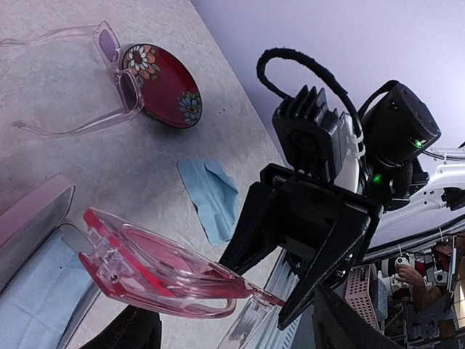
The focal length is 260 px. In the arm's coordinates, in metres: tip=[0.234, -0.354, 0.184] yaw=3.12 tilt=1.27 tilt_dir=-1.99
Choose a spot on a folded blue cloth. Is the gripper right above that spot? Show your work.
Folded blue cloth: pixel (33, 305)
Where the gripper would land: (86, 306)
Gap right in the image ≈ -0.050 m
Gap up in the image ≈ -0.013 m
Image right, in the arm's axes = (cos(yaw), sin(yaw)) = (cos(3.12), sin(3.12)) = (-1.000, 0.022)
Image up, in the arm's axes = (-sin(yaw), cos(yaw)) = (-0.022, -1.000)
Move = gap right * image right + gap up * image up = -0.050 * (-1.000, 0.022) + (-0.013) * (-0.022, -1.000) = (0.050, 0.012) m
Goal = tip + move = (0.234, -0.354) + (0.050, 0.012) = (0.284, -0.342) m
Length of the move = sqrt(0.050^2 + 0.012^2) = 0.051 m
Lined up (within 0.02 m)? 0.051 >= 0.02, so no
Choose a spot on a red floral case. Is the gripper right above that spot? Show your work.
Red floral case: pixel (165, 86)
Where the gripper would land: (86, 306)
Gap right in the image ≈ 0.027 m
Gap up in the image ≈ 0.327 m
Image right, in the arm's axes = (cos(yaw), sin(yaw)) = (cos(3.12), sin(3.12)) = (-1.000, 0.022)
Image up, in the arm's axes = (-sin(yaw), cos(yaw)) = (-0.022, -1.000)
Move = gap right * image right + gap up * image up = 0.027 * (-1.000, 0.022) + 0.327 * (-0.022, -1.000) = (-0.034, -0.326) m
Goal = tip + move = (0.234, -0.354) + (-0.034, -0.326) = (0.200, -0.680) m
Length of the move = sqrt((-0.034)^2 + (-0.326)^2) = 0.328 m
Lined up (within 0.02 m)? 0.328 >= 0.02, so no
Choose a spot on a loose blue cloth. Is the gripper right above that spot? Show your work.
Loose blue cloth: pixel (211, 195)
Where the gripper would land: (86, 306)
Gap right in the image ≈ 0.148 m
Gap up in the image ≈ 0.182 m
Image right, in the arm's axes = (cos(yaw), sin(yaw)) = (cos(3.12), sin(3.12)) = (-1.000, 0.022)
Image up, in the arm's axes = (-sin(yaw), cos(yaw)) = (-0.022, -1.000)
Move = gap right * image right + gap up * image up = 0.148 * (-1.000, 0.022) + 0.182 * (-0.022, -1.000) = (-0.152, -0.179) m
Goal = tip + move = (0.234, -0.354) + (-0.152, -0.179) = (0.082, -0.533) m
Length of the move = sqrt((-0.152)^2 + (-0.179)^2) = 0.235 m
Lined up (within 0.02 m)? 0.235 >= 0.02, so no
